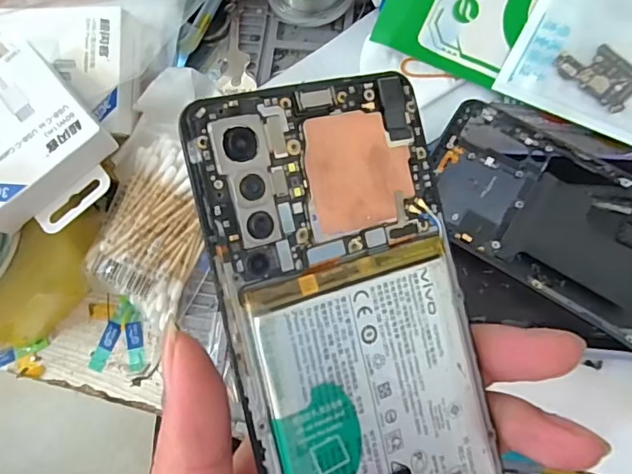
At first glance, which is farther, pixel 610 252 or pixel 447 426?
pixel 610 252

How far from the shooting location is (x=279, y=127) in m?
0.126

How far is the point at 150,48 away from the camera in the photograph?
0.844ft

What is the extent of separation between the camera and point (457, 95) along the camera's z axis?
0.280m

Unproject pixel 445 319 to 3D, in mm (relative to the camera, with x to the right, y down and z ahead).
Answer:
(37, 23, 147)

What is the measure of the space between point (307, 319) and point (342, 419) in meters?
0.028

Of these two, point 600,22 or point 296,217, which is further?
point 600,22

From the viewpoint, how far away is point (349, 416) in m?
0.133

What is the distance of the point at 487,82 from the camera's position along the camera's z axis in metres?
0.279

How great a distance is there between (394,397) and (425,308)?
2.6 centimetres

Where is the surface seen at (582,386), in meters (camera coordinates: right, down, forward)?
(0.123, 0.068, 0.248)

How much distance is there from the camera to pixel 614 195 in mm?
258

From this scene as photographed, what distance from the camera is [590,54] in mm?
266

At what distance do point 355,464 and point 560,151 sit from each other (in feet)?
0.636

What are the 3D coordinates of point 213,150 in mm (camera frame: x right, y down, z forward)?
(-26, -22, 118)

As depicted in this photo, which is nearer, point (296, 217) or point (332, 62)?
point (296, 217)

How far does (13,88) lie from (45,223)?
0.222 ft

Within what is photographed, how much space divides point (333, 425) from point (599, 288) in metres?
0.174

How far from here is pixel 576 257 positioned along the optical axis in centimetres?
24.8

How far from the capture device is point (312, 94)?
130 mm

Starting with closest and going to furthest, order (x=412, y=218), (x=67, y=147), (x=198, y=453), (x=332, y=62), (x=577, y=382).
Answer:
1. (x=198, y=453)
2. (x=412, y=218)
3. (x=67, y=147)
4. (x=577, y=382)
5. (x=332, y=62)

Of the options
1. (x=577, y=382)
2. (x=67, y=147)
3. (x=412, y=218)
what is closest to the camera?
(x=412, y=218)

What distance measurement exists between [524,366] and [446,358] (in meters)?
0.024
